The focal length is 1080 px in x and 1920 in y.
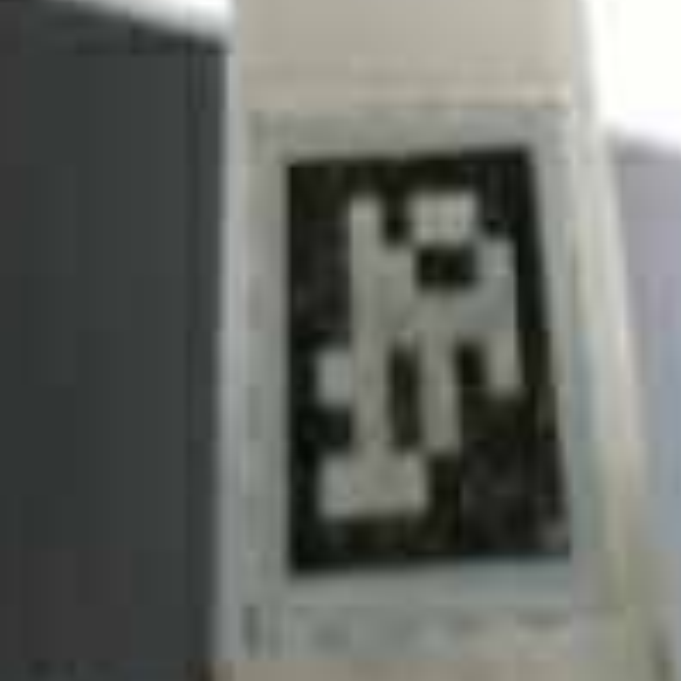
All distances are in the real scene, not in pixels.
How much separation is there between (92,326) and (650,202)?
0.136 m

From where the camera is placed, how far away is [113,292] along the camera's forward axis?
261 millimetres

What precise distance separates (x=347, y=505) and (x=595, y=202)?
0.024m

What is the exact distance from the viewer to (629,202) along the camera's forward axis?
0.258 m

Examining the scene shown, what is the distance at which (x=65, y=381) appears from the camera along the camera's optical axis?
0.901 ft

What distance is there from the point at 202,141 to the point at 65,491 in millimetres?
83

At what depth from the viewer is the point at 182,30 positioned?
8.94 inches

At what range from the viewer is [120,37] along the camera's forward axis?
0.227 m

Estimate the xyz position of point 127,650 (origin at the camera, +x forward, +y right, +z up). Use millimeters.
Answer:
(329, -63, -52)

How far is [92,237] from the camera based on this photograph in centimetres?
25.3

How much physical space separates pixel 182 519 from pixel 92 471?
1.03 inches

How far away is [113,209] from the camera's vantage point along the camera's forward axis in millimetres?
249

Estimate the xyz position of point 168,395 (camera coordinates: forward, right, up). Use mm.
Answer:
(279, -44, -8)

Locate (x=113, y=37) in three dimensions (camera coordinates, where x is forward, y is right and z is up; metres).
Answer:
(0.227, -0.048, 0.036)

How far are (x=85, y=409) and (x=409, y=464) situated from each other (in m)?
0.214

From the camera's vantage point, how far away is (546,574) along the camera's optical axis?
0.248 feet

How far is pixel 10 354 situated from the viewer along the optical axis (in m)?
0.269
